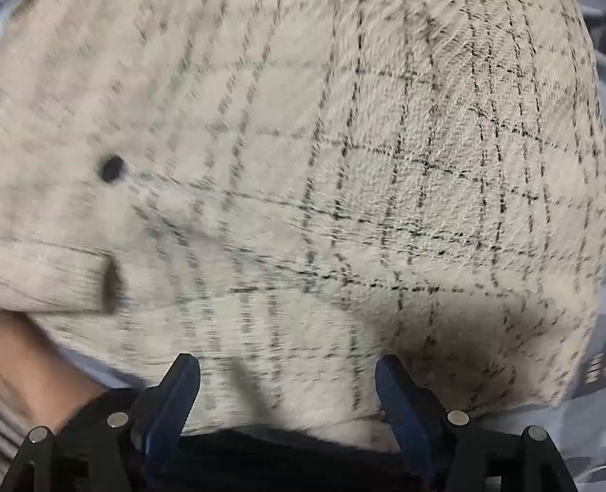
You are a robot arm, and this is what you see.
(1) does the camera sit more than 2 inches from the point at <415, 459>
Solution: Yes
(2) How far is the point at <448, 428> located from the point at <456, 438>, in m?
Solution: Around 0.004 meters
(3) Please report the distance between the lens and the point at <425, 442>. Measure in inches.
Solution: Around 2.4 inches
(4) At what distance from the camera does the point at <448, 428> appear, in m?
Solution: Around 0.062 meters
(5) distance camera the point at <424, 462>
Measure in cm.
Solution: Around 5.9 centimeters
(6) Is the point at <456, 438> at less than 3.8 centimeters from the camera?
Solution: No
